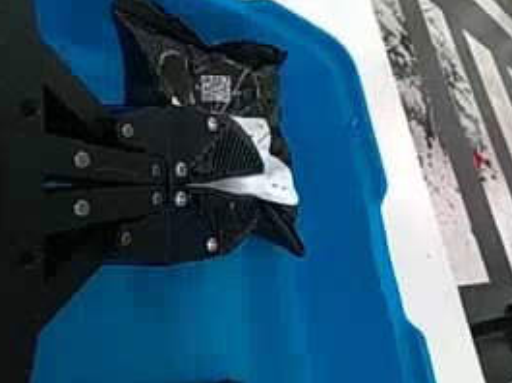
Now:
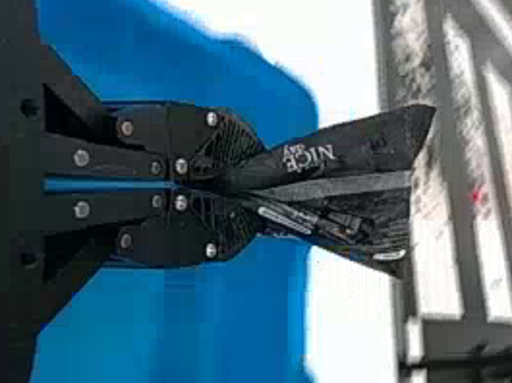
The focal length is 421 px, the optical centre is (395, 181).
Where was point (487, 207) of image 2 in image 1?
[492, 169]
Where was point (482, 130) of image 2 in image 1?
[472, 96]
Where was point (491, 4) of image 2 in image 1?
out of view
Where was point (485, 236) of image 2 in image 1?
[496, 199]
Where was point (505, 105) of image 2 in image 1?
[489, 68]
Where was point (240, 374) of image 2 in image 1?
[342, 339]
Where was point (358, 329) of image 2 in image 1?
[426, 288]
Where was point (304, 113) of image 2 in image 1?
[344, 69]
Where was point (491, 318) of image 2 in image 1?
out of view
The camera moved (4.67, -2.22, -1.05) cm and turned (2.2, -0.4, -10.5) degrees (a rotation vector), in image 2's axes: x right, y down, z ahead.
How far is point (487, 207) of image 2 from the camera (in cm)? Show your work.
In image 1: (492, 169)
Lens distortion: small
Without the rotation = (492, 169) rotated by (-2.2, 0.4, 10.5) degrees = (494, 203)
Disparity in x = 494 - 487 = 7 px, too small to triangulate
Depth by eye ≈ 278.2 cm
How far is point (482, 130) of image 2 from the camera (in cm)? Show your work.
In image 1: (472, 96)
Lens distortion: small
Without the rotation = (472, 96) rotated by (-2.2, 0.4, 10.5) degrees = (487, 128)
Disparity in x = 487 - 482 = 5 px, too small to triangulate
Depth by eye ≈ 313.7 cm
